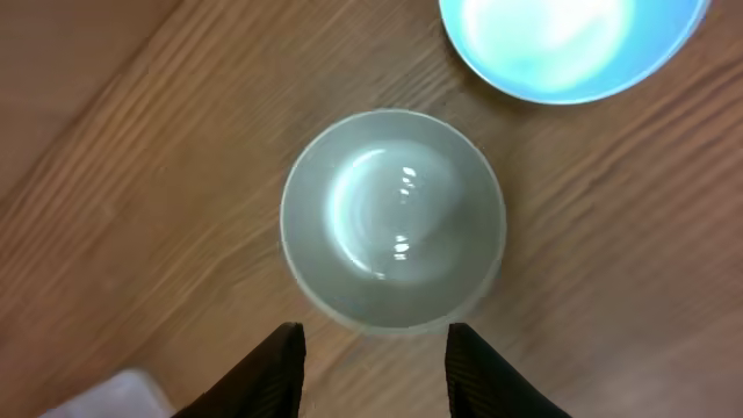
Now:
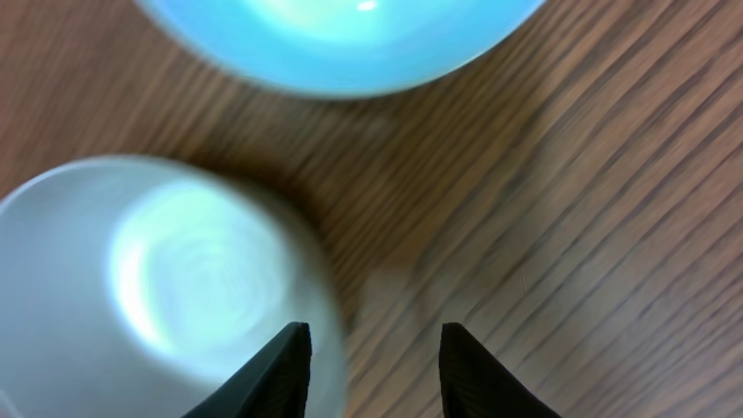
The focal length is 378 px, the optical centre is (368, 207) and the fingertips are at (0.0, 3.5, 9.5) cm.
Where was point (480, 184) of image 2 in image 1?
[576, 178]
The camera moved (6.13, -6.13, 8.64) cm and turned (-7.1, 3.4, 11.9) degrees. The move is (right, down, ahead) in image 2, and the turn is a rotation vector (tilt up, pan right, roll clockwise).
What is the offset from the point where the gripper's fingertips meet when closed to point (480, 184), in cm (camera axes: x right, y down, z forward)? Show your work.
In image 1: (576, 178)
Lens distortion: small
With the camera's turn undone = (576, 178) rotated by (7.1, -3.4, -11.9) degrees = (537, 92)
Shift in y = 92 − 184 = -92 px
Pixels from centre = 92 − 207 = -115 px
Depth = (focal length × move down − pixels from centre × move ahead) ÷ shift = (378 × (-6.13) − (-115) × 8.64) ÷ (-92) = (-2317.14 − (-993.6)) ÷ (-92) = -1323.54 ÷ (-92) = 14.4 cm
Right of the camera = (x − centre x) × depth ÷ focal length = (480 − 368) × 14.4 ÷ 378 = 4.3 cm
Down from the camera = (y − centre y) × depth ÷ focal length = (184 − 207) × 14.4 ÷ 378 = -0.9 cm
Offset = (right, down, depth) − fingertips = (4.3, -0.9, 14.4) − (0.0, 3.5, 9.5) = (4.3, -4.4, 4.9) cm
Is that point where the fingertips would close? no
